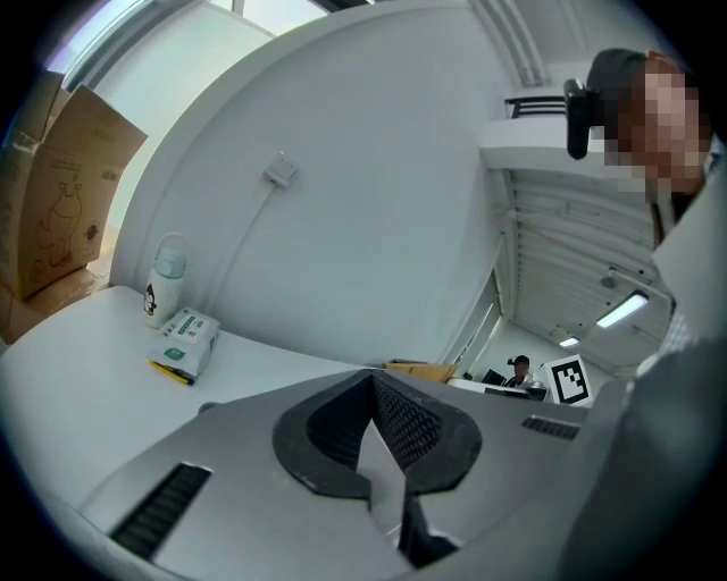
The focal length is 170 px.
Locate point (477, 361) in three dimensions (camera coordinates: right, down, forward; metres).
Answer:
(3.049, 2.000, 3.974)

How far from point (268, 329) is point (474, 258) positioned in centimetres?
153.8

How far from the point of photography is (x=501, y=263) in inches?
81.05

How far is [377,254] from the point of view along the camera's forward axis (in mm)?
726

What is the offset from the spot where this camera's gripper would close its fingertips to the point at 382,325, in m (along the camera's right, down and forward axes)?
(0.082, 0.146, 0.797)

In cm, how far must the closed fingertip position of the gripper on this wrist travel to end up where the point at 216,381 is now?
36.4

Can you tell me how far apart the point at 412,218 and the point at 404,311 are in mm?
516

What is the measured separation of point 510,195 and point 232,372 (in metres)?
2.11

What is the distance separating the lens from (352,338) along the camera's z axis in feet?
2.67

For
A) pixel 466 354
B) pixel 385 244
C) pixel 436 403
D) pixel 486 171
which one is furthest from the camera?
pixel 466 354

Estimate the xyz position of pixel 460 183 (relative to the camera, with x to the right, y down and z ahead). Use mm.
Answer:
(585, -648, 879)

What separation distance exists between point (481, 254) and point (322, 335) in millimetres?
1502

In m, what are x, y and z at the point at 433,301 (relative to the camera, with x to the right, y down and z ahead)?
(0.466, 0.090, 1.131)

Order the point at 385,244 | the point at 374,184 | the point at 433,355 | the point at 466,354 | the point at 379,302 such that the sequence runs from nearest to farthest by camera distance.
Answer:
the point at 374,184 < the point at 385,244 < the point at 379,302 < the point at 433,355 < the point at 466,354

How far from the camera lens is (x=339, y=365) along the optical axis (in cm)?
60.7

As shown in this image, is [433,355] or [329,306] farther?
[433,355]

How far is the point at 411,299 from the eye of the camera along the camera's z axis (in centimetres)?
97.5

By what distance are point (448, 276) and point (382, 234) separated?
689mm

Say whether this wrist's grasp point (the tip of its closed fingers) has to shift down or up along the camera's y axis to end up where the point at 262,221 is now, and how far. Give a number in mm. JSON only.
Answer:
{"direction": "up", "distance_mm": 254}

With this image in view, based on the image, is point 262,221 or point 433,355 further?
point 433,355

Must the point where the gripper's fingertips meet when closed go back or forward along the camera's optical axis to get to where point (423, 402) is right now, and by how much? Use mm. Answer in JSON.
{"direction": "back", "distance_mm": 44}

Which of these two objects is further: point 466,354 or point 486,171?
point 466,354

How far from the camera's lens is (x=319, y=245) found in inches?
22.76

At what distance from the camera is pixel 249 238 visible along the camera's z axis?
0.45 meters

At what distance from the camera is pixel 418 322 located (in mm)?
1119

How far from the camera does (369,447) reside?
0.948 ft

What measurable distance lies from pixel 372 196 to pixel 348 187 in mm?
106
